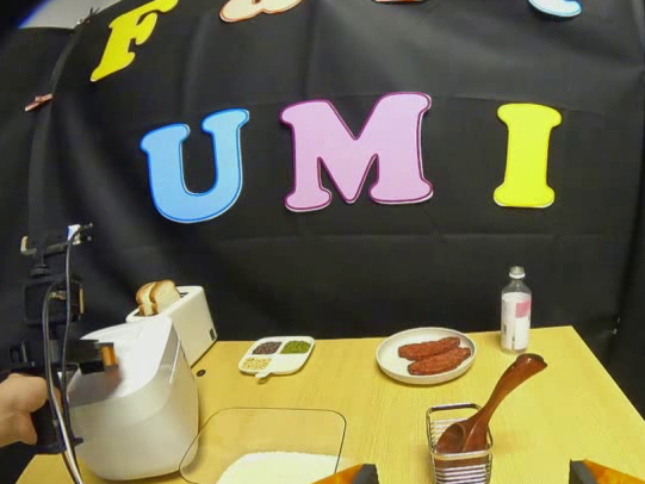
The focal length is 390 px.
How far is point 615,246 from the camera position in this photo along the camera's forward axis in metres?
0.807

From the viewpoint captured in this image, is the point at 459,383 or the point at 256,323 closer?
the point at 459,383

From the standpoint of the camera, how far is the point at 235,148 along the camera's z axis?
94.7cm

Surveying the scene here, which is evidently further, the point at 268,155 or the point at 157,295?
the point at 268,155

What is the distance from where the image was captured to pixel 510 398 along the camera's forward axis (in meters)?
0.519

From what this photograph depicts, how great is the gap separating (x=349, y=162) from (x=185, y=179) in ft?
1.472

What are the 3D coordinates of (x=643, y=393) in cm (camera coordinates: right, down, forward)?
(83.9, 45.8, 68.1)

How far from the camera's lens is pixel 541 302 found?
0.876 meters

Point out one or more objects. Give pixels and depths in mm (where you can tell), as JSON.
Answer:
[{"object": "wire chopstick holder", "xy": [459, 465]}, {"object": "wooden spoon", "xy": [496, 401], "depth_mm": 363}, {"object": "clear container", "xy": [265, 423]}, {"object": "cooker", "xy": [134, 405]}, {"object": "small bottle", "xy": [515, 310], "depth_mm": 642}]

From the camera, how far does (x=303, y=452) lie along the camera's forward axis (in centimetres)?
48.2

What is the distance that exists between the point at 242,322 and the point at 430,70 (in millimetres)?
875

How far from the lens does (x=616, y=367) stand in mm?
811

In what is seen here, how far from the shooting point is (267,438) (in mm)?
506

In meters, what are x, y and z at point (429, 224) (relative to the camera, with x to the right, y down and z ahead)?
(0.255, -0.049, 0.895)

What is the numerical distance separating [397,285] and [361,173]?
1.070 feet

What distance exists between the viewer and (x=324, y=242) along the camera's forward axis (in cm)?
95.2

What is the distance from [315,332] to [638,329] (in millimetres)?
902

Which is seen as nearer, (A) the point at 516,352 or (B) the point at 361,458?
(B) the point at 361,458
